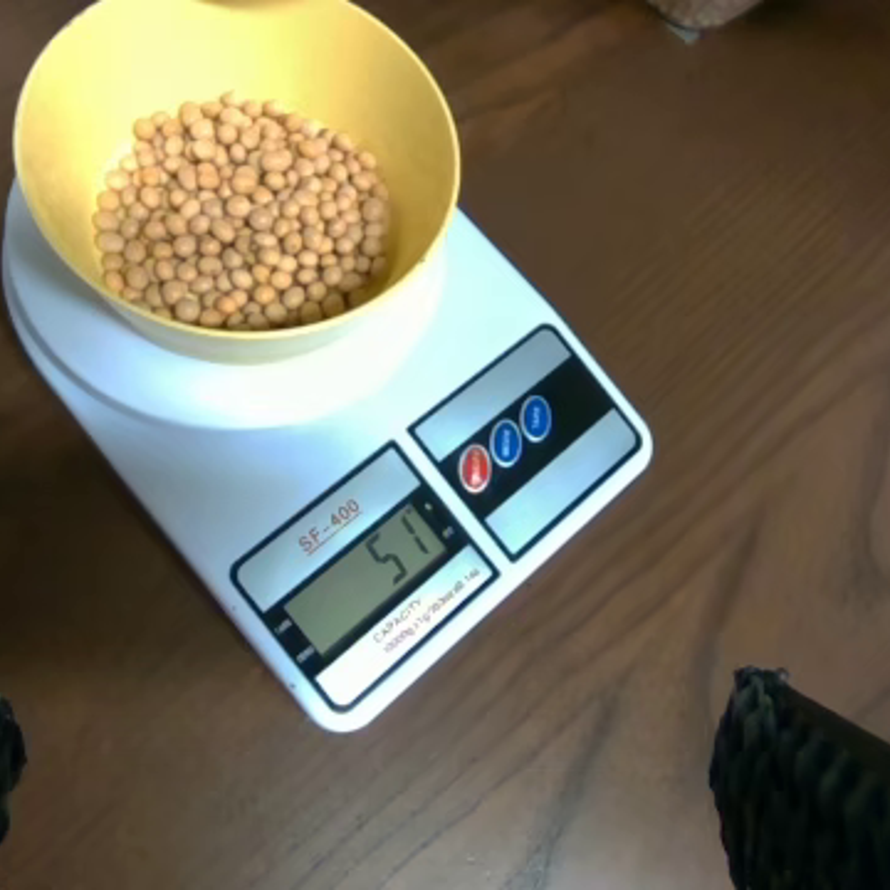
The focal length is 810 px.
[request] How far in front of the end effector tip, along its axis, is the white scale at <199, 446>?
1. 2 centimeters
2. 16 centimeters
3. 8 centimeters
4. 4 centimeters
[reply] 2.
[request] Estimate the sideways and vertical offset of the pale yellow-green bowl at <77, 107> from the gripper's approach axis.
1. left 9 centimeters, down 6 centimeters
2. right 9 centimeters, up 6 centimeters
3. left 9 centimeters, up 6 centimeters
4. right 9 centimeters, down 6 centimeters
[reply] 3.
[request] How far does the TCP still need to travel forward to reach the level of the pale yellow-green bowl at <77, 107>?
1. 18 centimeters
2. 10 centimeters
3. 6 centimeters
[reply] 1.
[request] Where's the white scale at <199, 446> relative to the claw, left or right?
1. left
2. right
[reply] 1.
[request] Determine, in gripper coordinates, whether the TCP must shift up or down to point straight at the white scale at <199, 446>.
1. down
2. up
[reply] 1.
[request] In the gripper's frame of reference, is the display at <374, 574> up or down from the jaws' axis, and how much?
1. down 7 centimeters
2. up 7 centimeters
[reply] 1.
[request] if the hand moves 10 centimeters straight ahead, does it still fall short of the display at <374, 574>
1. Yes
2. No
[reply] 1.
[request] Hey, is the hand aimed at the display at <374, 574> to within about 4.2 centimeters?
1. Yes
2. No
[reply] 2.
